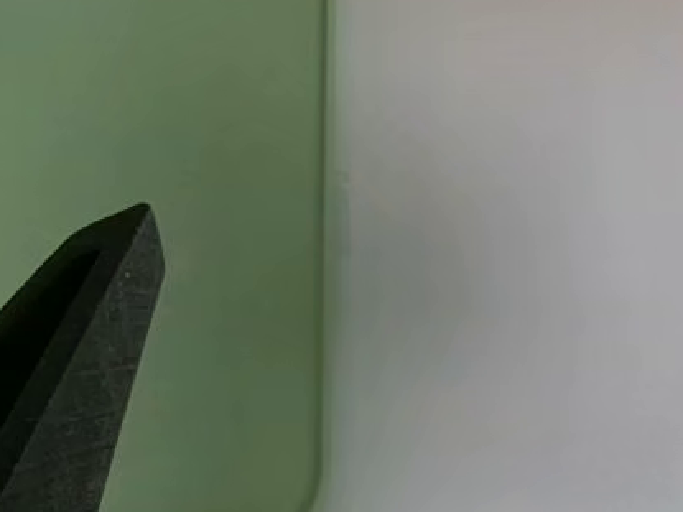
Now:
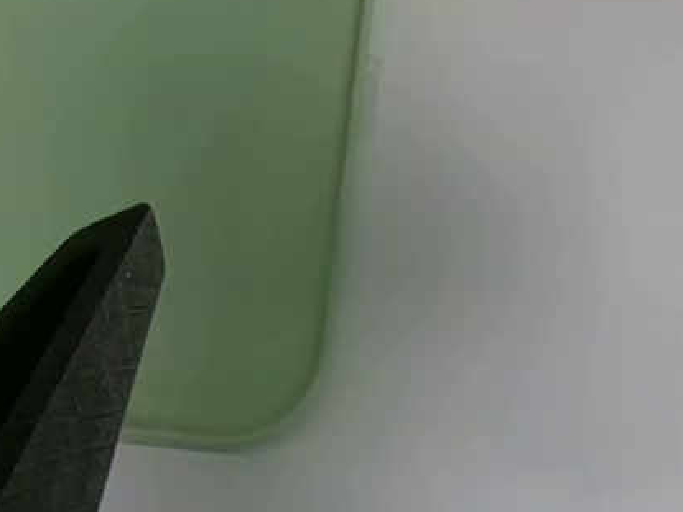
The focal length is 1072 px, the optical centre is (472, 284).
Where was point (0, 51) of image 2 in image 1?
out of view
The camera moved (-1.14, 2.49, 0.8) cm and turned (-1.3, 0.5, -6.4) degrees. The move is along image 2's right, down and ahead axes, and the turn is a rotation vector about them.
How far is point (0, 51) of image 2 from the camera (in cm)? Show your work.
In image 1: out of view, so can't triangulate
Depth by eye ≈ 38.6 cm
